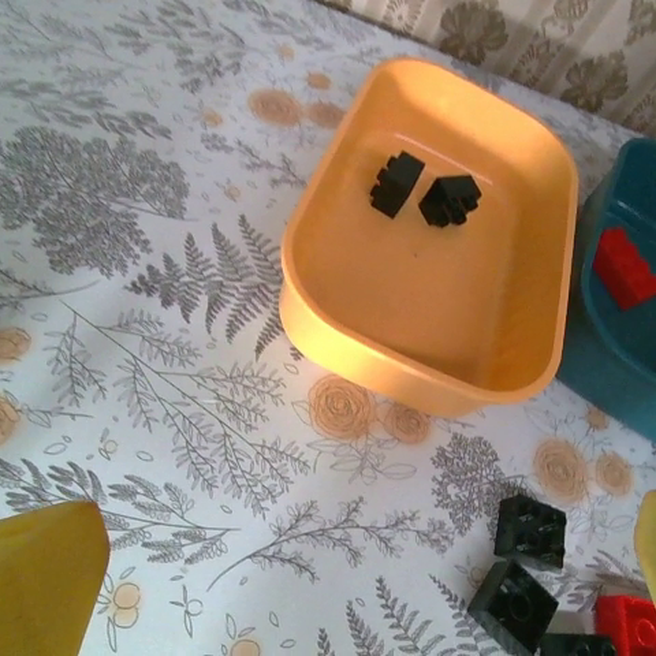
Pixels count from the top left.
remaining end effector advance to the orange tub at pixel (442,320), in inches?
9.9 in.
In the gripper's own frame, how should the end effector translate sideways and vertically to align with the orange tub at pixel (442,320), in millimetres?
Right 52 mm, down 77 mm.
